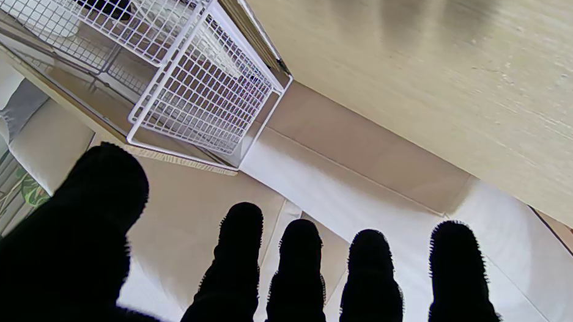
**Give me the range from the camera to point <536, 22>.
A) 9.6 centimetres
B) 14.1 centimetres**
B

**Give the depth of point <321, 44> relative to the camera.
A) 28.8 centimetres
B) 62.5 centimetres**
A

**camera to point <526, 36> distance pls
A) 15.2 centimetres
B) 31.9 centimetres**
A

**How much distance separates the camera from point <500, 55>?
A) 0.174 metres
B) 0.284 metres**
A

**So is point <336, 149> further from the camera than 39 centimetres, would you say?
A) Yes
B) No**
A

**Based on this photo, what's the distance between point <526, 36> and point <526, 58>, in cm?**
1.7 centimetres

